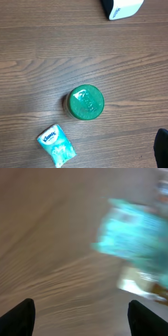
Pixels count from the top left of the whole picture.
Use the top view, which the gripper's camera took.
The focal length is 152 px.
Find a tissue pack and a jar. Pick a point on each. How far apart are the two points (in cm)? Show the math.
Tissue pack: pixel (57, 145), depth ≈ 29.9 cm
Jar: pixel (85, 102), depth ≈ 27.2 cm
Gap in the image plane ≈ 10.3 cm
Depth gap = 29.9 − 27.2 = 2.7 cm
Distance = √(gap in the image plane² + depth gap²) = √(10.3² + 2.7²) = 10.6 cm
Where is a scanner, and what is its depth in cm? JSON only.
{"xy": [121, 7], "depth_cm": 37.3}
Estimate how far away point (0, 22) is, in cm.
36.9
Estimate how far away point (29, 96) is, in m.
0.344
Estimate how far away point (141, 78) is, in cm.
39.6
